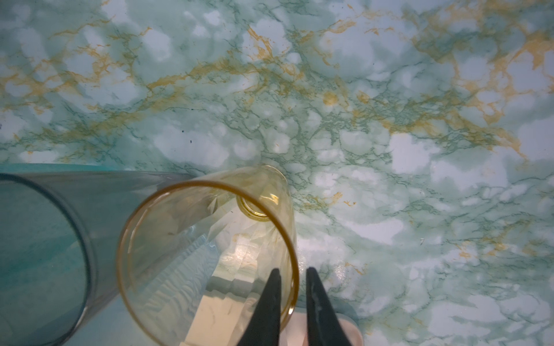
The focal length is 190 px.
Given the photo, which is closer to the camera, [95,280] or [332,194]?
[95,280]

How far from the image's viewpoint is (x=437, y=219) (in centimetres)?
22.1

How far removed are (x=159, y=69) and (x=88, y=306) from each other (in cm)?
20.7

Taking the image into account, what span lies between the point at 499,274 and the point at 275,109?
12.47 inches

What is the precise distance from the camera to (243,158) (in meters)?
0.22

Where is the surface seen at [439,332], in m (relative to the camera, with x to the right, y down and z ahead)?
(0.181, 0.192, 0.240)

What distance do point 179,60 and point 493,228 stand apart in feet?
1.28

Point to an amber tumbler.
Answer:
(206, 239)

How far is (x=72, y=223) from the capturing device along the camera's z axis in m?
0.09

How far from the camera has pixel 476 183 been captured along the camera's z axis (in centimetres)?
21.4

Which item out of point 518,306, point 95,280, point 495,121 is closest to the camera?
point 95,280

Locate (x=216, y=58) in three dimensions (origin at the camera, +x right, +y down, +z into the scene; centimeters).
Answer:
(-8.1, -11.0, 20.6)

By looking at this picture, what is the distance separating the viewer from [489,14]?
0.626 feet

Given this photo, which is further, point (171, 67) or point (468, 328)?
point (468, 328)

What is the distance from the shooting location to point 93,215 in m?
0.09

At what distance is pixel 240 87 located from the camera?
0.687 ft

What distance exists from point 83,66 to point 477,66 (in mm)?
418

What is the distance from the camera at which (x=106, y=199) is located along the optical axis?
0.342 ft
